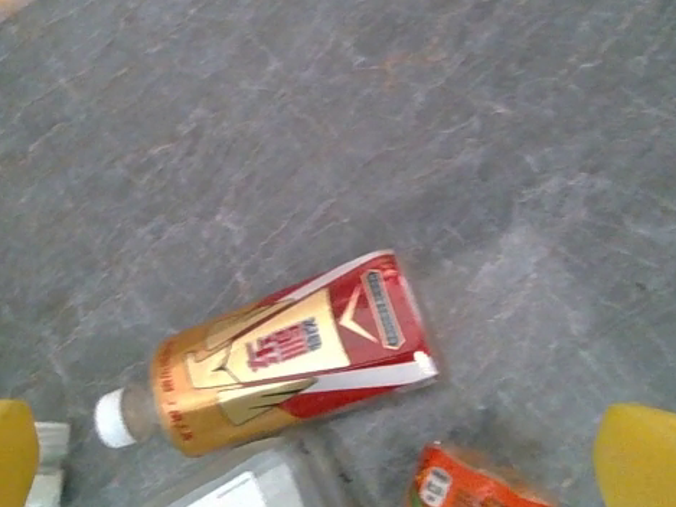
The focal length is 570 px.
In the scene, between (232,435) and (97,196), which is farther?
(97,196)

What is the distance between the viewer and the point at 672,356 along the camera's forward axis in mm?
290

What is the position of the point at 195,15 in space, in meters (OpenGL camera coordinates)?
(-0.113, 0.189, -0.430)

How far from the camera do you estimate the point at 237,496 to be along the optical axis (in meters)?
0.266

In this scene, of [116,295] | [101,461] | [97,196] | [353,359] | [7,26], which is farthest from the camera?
[7,26]

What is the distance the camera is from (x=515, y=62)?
35.6 cm

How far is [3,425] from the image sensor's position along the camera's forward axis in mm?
85

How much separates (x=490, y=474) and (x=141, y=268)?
249 mm

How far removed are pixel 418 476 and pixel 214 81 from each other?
0.299 metres

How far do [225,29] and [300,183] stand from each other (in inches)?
5.90

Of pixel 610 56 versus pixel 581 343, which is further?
pixel 610 56

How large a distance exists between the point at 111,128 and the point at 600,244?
343 mm

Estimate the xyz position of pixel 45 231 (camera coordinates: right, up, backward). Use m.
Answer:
(-0.214, 0.016, -0.402)

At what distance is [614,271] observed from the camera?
30.8 centimetres

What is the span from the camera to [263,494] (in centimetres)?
26.3

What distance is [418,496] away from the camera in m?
0.249

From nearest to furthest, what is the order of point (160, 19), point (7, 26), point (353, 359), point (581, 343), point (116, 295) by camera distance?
point (353, 359) → point (581, 343) → point (116, 295) → point (160, 19) → point (7, 26)

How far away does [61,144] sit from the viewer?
42.3 centimetres

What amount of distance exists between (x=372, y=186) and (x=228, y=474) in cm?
18.4

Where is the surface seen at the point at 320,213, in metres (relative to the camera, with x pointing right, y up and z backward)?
(-0.011, 0.025, -0.356)

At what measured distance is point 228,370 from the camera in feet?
0.891

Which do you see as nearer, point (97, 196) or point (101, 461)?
point (101, 461)

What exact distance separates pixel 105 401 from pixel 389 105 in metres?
0.247
